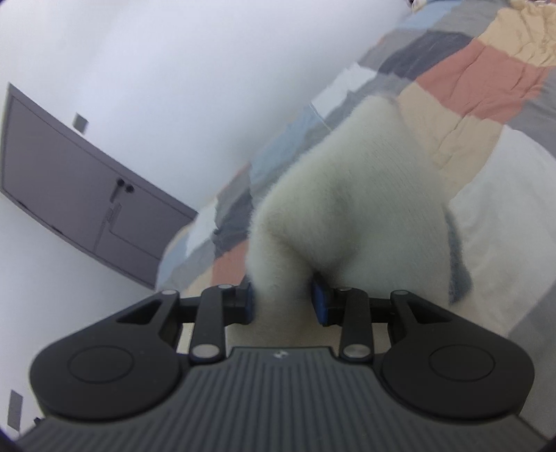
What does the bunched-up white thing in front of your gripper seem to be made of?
Soft, fluffy fabric
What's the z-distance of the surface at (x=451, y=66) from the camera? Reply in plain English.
Relative to the camera, the surface at (x=451, y=66) sits at a depth of 320 millimeters.
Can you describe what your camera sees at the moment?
My two black gripper fingers are at the bottom of the view, close to a fluffy, crumpled white cloth. It rests on a surface with patches of grey, blue, white, orange and beige. Behind it are pale walls and a grey door, all tilted in the view.
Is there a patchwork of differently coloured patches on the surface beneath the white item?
Yes, the surface has patches in several colours.
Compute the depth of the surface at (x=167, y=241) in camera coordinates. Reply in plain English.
From where the picture was taken, the surface at (x=167, y=241) is about 1636 millimeters away.
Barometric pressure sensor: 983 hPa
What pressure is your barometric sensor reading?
983 hPa
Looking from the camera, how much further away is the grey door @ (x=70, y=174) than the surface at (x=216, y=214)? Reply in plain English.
Seen from the camera, the grey door @ (x=70, y=174) lies further off than the surface at (x=216, y=214) by about 409 millimeters.
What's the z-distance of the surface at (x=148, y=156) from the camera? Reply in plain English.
The surface at (x=148, y=156) is at a depth of 1221 millimeters.
